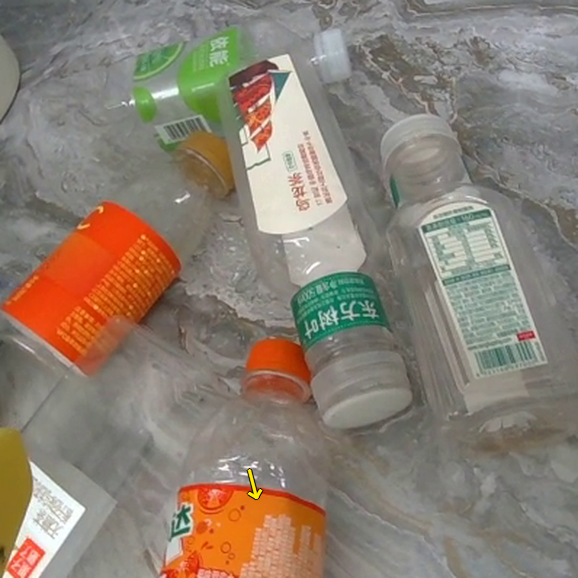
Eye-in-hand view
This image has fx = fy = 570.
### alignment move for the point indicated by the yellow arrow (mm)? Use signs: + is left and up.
(17, -100)

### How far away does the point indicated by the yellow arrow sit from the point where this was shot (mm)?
203

